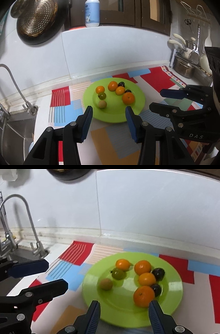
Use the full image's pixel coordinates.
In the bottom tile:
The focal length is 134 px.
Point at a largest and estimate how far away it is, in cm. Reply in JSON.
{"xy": [143, 296], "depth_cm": 23.3}
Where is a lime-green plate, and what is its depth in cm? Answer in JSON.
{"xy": [122, 315], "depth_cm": 23.2}
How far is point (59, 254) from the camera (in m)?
0.416
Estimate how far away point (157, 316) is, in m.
0.093
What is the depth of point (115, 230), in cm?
39.2
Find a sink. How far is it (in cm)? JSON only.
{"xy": [14, 257], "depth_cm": 46.1}
